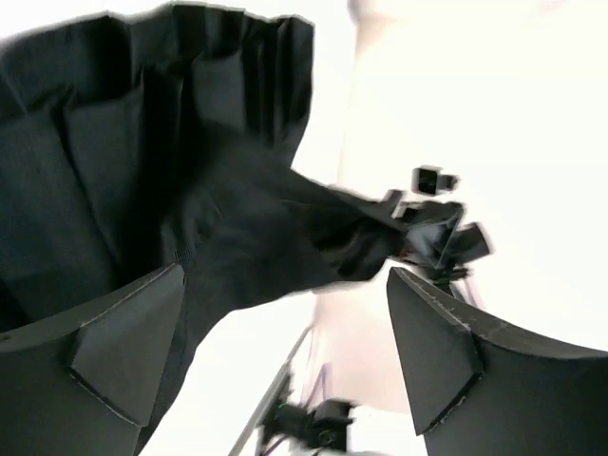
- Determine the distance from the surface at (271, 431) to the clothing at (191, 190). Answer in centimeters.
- Straight line: 59.8 centimeters.
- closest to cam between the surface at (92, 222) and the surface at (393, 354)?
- I'd say the surface at (92, 222).
